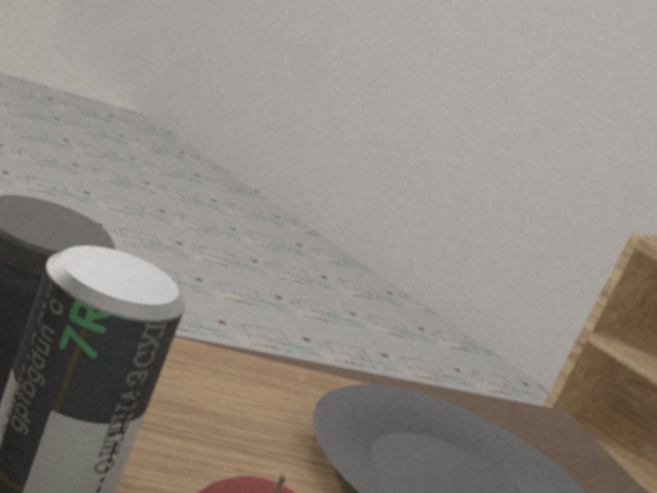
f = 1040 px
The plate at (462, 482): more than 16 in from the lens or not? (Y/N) Y
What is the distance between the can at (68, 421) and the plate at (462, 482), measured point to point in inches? 12.8 in
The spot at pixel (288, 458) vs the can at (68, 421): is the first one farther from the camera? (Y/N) Y
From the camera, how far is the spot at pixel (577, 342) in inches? 70.9 in
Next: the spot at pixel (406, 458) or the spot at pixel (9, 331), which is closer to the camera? The spot at pixel (9, 331)
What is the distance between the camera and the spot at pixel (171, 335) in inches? 15.0 in
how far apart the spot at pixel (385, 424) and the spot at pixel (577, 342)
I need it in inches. 47.6 in
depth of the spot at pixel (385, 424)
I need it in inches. 25.9 in
